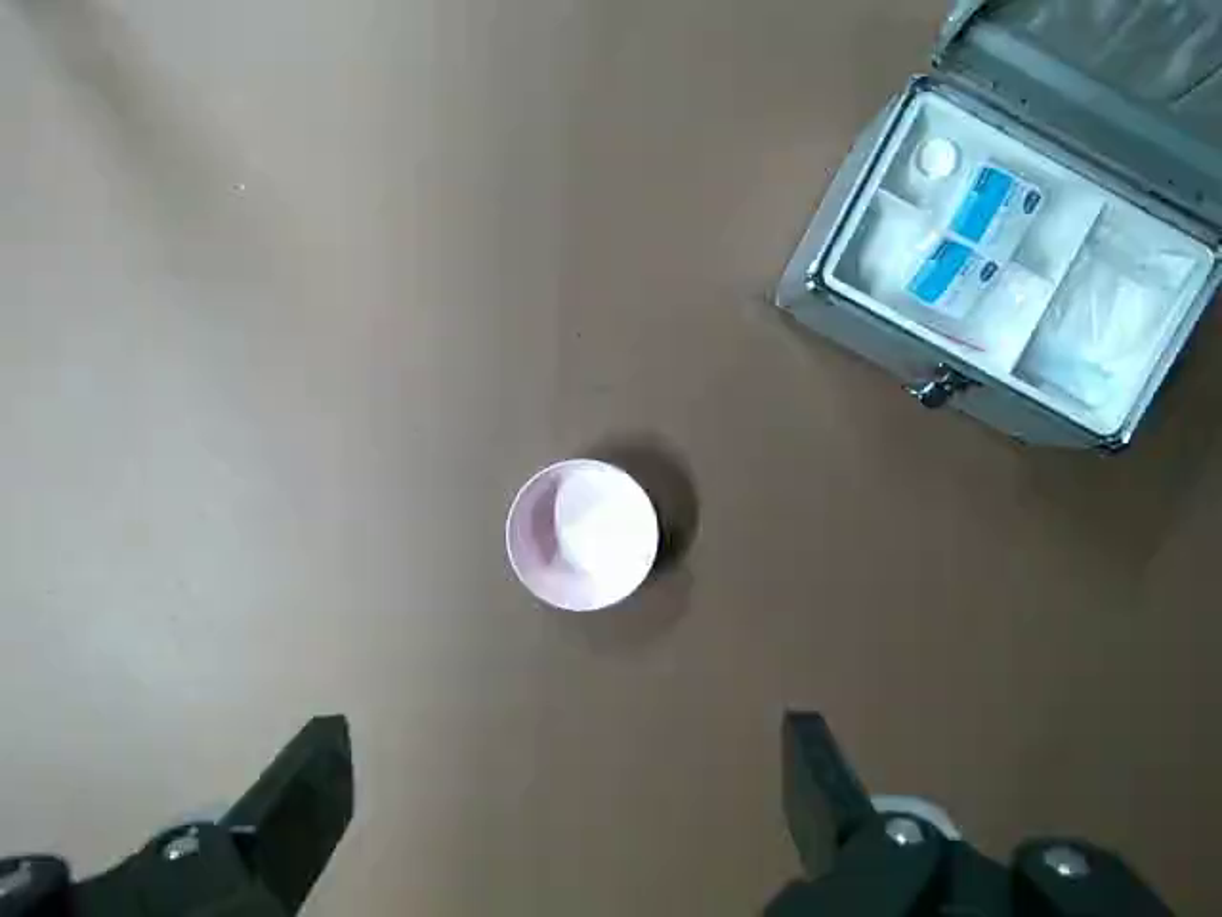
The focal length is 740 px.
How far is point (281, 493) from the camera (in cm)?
61.8
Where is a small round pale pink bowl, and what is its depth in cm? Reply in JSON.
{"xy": [592, 581], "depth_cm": 61.2}
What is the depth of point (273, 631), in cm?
62.7
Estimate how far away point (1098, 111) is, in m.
0.467
